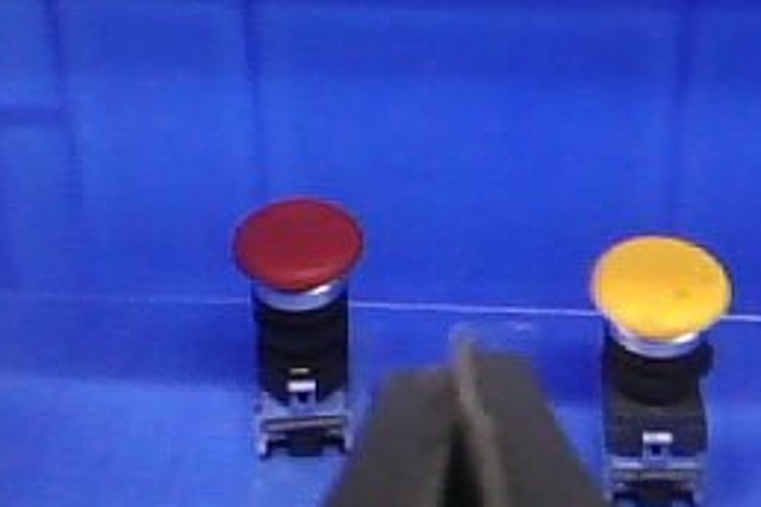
Prompt: How wide is the yellow button at [662, 287], for grasping purposes (centimetres)?
Response: 3.9 cm.

Prompt: Wider than 1.7 cm? I mean the red button at [296, 243]. Reply YES or NO.
Response: YES.

Prompt: Give an estimate of the distance between the yellow button at [662, 287] and the red button at [296, 243]. Report lengths in centimetres.
Response: 10.7 cm.

